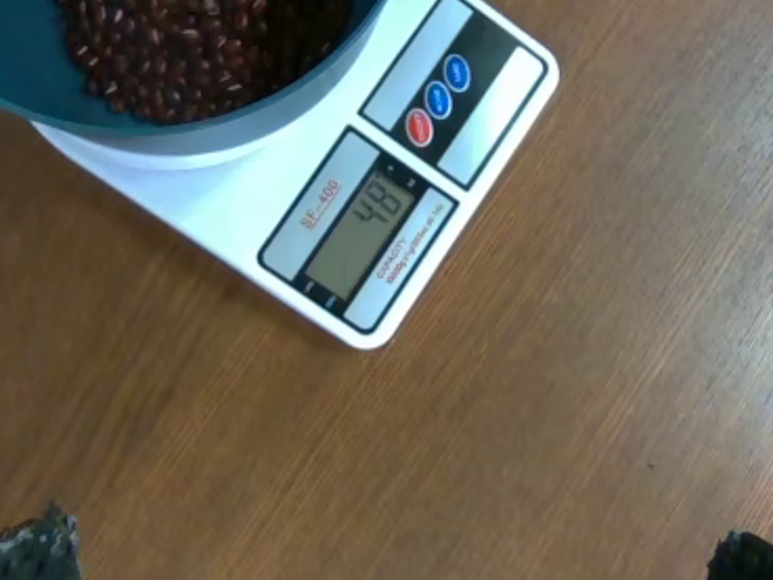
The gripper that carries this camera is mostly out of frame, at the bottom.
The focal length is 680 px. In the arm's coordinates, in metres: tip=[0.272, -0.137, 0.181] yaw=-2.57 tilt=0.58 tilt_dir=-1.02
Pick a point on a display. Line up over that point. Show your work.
Display: at (361, 218)
Going straight down, the gripper lands at: (393, 462)
Error right in the image ≈ -0.014 m
Error up in the image ≈ 0.100 m
Image right, in the arm's axes = (cos(yaw), sin(yaw)) = (cos(-2.57), sin(-2.57)) = (-0.841, -0.541)
Image up, in the arm's axes = (-sin(yaw), cos(yaw)) = (0.541, -0.841)
Move = error right * image right + error up * image up = -0.014 * (-0.841, -0.541) + 0.100 * (0.541, -0.841) = (0.066, -0.077) m
Goal = tip + move = (0.272, -0.137) + (0.066, -0.077) = (0.338, -0.214) m
Distance to move = sqrt(0.066^2 + (-0.077)^2) = 0.101 m
Already lined up (within 0.02 m)? 0.101 >= 0.02, so no
